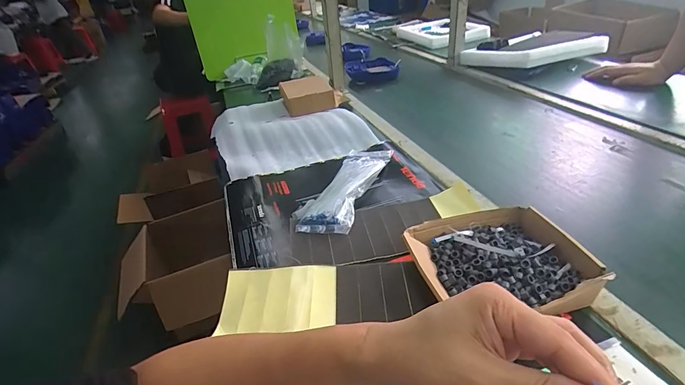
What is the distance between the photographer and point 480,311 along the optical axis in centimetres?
21.3

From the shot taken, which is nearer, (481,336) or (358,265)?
(481,336)

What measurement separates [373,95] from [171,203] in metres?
0.992

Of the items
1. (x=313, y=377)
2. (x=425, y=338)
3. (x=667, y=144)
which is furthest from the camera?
(x=667, y=144)

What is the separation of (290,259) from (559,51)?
1108 millimetres

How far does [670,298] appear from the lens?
0.429 m

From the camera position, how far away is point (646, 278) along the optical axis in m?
0.457

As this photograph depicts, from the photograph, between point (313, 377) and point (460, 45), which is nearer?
point (313, 377)

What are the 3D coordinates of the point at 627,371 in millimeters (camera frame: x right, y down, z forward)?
(271, 170, 346)

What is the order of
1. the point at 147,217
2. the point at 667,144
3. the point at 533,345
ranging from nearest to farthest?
1. the point at 533,345
2. the point at 667,144
3. the point at 147,217

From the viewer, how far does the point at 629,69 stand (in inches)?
39.45

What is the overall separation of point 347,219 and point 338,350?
34.0 cm

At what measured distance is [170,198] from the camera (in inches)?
61.34

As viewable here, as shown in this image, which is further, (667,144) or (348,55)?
(348,55)

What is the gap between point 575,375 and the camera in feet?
0.599

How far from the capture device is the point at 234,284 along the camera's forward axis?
498mm

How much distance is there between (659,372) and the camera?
34.6 cm

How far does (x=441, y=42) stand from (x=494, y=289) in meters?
1.574

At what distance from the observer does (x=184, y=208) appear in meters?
1.575

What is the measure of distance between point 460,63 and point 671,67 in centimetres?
58.9

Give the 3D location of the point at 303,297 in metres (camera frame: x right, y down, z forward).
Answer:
(-0.051, 0.137, 0.475)

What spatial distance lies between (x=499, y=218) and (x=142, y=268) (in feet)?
4.580

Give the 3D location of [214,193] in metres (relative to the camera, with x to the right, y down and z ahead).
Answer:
(-0.568, 0.006, 1.614)
